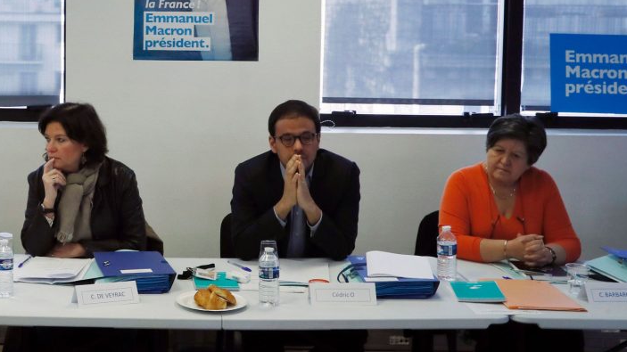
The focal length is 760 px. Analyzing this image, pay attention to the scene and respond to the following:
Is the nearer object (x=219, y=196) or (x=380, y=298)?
(x=380, y=298)

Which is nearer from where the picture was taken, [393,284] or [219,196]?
[393,284]

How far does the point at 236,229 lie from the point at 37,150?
5.01 feet

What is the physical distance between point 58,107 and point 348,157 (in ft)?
4.89

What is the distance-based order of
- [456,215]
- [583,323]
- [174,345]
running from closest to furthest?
[583,323] < [456,215] < [174,345]

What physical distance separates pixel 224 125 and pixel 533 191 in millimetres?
1602

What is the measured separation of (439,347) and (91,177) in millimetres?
2016

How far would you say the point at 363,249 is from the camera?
4035mm

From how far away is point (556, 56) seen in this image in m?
3.98

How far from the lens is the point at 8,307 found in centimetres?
229

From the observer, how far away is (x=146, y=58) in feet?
12.8

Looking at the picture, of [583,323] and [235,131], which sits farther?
[235,131]

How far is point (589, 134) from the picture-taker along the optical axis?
406cm

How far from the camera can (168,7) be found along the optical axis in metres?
3.91

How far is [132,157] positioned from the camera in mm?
3961

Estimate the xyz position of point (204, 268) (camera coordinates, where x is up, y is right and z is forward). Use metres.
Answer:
(-0.33, -0.39, 2.73)

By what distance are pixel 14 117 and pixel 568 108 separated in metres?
2.93

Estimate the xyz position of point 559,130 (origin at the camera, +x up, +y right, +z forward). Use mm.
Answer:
(246, 1334, 4132)

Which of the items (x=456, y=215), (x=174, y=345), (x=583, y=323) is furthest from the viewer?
(x=174, y=345)

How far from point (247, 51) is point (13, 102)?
129cm

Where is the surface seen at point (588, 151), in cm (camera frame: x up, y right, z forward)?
(13, 145, 402)

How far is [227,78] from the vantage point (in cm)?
392

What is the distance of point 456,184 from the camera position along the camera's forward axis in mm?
3219
